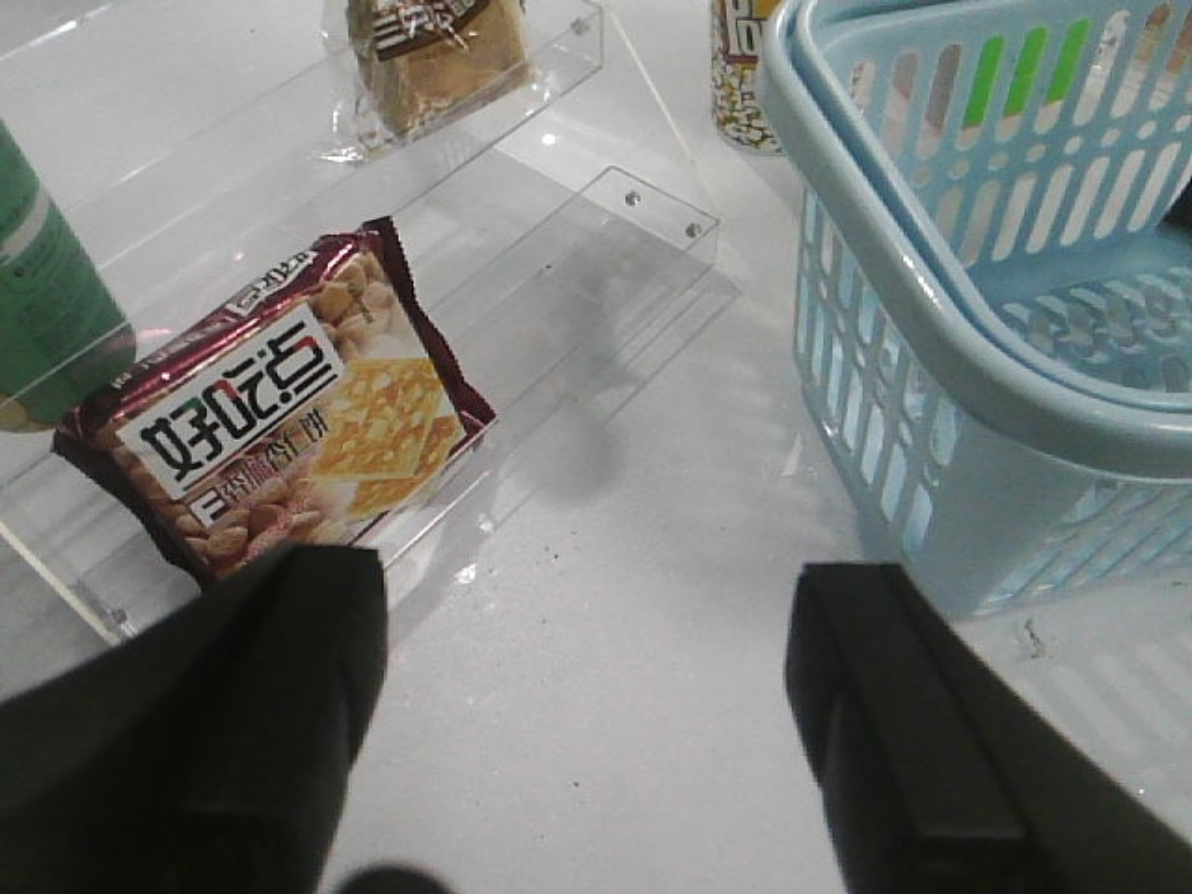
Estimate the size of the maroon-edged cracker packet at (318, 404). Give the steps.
True size ≈ 13.5 cm
Endpoints: (146, 525), (431, 325)
Size in pixels = √((431 − 146)² + (525 − 325)²) = 348 px
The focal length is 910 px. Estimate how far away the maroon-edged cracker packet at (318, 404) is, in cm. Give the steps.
Depth = focal length × true size / size in pixels = 910 × 13.5 / 348 = 35.3 cm
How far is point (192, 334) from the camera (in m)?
0.337
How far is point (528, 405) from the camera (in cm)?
46.5
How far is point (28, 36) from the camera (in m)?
0.698
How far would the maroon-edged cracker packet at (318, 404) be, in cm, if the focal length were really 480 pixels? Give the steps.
Depth = focal length × true size / size in pixels = 480 × 13.5 / 348 = 18.6 cm
